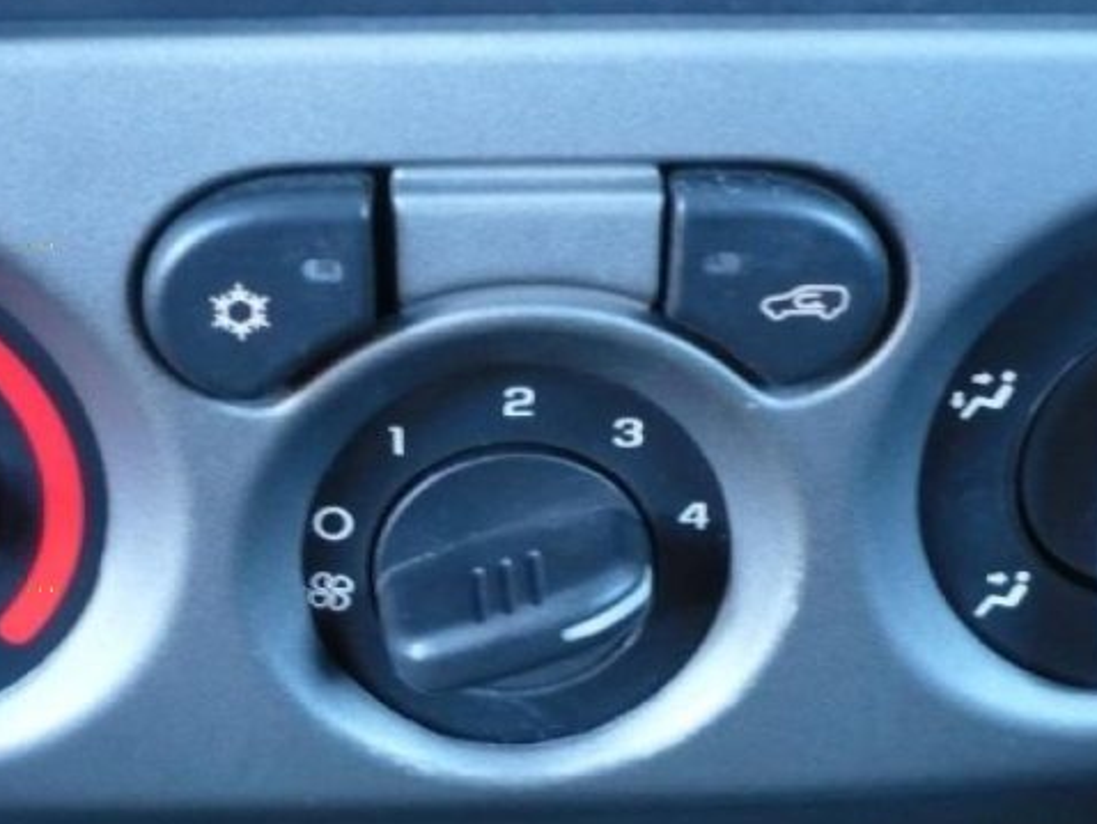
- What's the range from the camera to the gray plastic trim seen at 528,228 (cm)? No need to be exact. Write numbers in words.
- Thirty-two centimetres
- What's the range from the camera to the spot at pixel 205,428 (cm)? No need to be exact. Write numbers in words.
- Thirty-three centimetres
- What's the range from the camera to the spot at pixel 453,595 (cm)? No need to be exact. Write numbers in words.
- Thirty-four centimetres
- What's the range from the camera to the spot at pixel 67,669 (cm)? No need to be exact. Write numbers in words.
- Thirty-five centimetres
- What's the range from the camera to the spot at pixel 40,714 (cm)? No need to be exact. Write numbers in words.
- Thirty-five centimetres
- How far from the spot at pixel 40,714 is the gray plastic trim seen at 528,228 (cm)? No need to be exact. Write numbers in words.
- Eight centimetres
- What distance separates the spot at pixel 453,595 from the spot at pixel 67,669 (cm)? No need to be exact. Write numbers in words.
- Five centimetres
